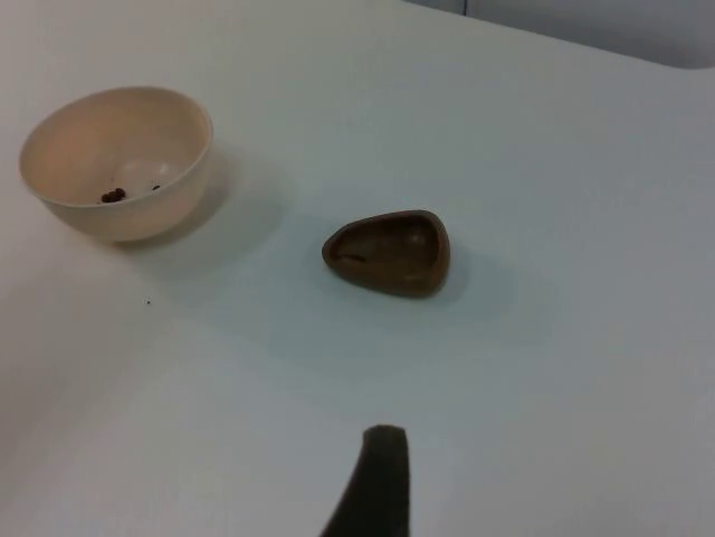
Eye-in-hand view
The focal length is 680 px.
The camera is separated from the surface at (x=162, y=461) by 0.421 m.
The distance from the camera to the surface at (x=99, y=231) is 0.499 m.
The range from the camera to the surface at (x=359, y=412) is 0.437 m.
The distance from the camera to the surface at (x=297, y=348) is 0.473 m.
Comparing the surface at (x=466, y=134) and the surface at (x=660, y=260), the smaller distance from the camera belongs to the surface at (x=660, y=260).
